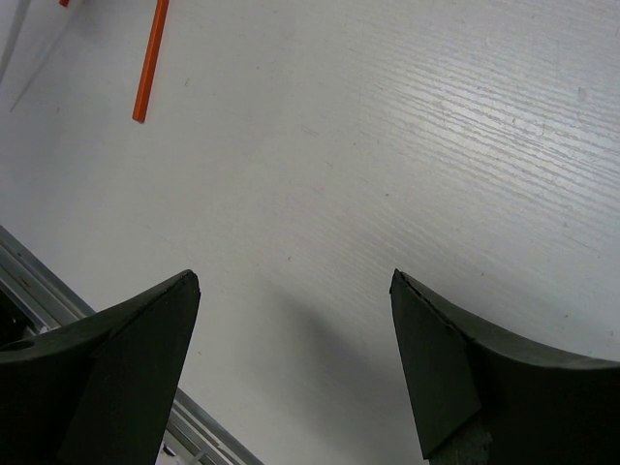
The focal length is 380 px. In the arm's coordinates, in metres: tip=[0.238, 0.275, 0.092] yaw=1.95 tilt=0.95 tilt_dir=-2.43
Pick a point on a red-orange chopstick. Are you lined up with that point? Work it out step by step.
Red-orange chopstick: pixel (147, 77)
Where the gripper would land if it went straight down: (355, 266)
Gap right in the image ≈ -0.155 m
Gap up in the image ≈ 0.132 m
Image right, in the arm's axes = (cos(yaw), sin(yaw)) = (cos(1.95), sin(1.95)) = (-0.370, 0.929)
Image up, in the arm's axes = (-sin(yaw), cos(yaw)) = (-0.929, -0.370)
Move = gap right × image right + gap up × image up = -0.155 × (-0.370, 0.929) + 0.132 × (-0.929, -0.370) = (-0.065, -0.193) m
Target = tip + move = (0.238, 0.275) + (-0.065, -0.193) = (0.173, 0.082) m
Distance to move = √((-0.065)² + (-0.193)²) = 0.204 m
Lined up (within 0.02 m)? 0.204 ≥ 0.02, so no
